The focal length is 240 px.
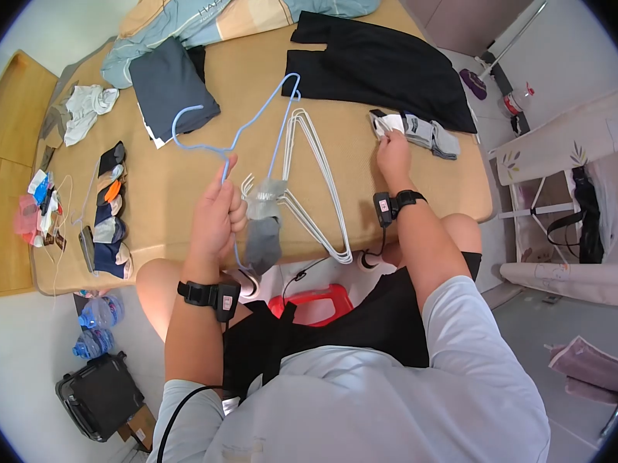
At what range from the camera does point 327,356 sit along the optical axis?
0.385 meters

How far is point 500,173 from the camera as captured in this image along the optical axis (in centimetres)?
88.0

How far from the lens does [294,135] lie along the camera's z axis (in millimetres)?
565

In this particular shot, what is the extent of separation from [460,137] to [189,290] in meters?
0.788

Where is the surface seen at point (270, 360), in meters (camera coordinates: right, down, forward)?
(-0.072, 0.243, 0.398)

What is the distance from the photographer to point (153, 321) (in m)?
0.371

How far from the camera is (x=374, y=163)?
0.574 m

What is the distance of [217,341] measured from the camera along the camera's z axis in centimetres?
34.7

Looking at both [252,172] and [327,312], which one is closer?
[252,172]

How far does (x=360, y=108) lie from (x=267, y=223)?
16.31 inches

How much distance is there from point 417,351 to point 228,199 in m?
0.451

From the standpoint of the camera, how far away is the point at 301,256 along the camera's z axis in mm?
595

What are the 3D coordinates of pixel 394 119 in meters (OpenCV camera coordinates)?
(0.226, -0.296, 0.545)

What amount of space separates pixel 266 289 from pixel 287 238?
0.459m

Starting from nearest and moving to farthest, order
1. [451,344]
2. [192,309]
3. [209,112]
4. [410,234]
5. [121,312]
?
[451,344], [192,309], [410,234], [209,112], [121,312]

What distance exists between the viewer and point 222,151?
0.310 metres

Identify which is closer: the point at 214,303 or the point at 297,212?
the point at 214,303

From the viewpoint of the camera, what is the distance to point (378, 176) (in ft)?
1.880

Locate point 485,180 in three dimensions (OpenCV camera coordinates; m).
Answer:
(0.547, -0.160, 0.572)

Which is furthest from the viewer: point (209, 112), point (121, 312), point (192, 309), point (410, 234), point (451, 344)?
point (121, 312)

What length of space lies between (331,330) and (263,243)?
233mm

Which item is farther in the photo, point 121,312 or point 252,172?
point 121,312

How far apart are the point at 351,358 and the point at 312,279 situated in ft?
1.939
